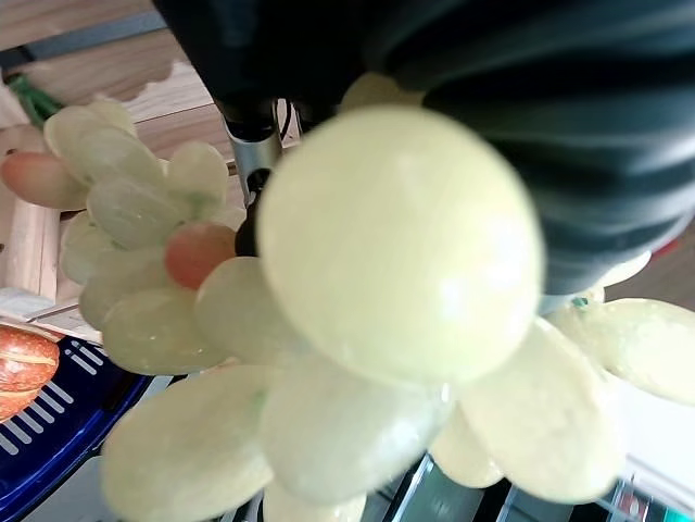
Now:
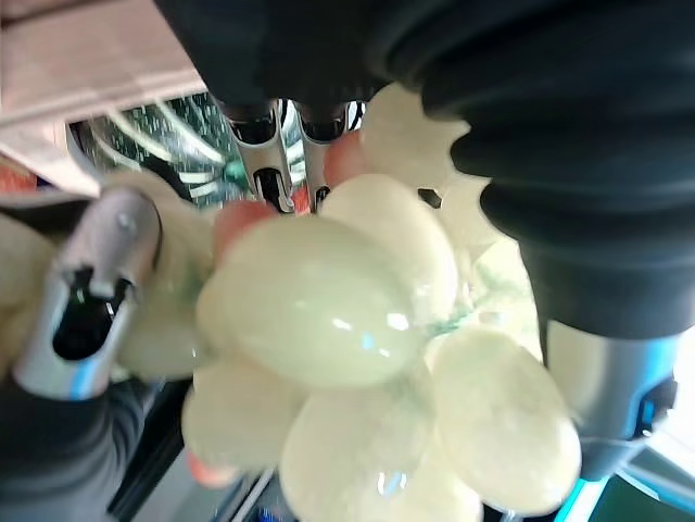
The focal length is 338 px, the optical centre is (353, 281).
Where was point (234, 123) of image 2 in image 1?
on the gripper
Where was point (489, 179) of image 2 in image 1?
on the gripper
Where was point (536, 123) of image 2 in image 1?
on the gripper
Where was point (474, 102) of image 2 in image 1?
on the gripper
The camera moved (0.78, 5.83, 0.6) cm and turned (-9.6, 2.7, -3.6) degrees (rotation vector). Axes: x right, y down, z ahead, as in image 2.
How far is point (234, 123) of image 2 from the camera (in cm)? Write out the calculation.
In image 1: it moves with the camera, so can't triangulate
Depth by eye ≈ 11.5 cm
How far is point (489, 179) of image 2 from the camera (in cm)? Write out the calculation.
In image 1: it moves with the camera, so can't triangulate
Depth by eye ≈ 5.9 cm
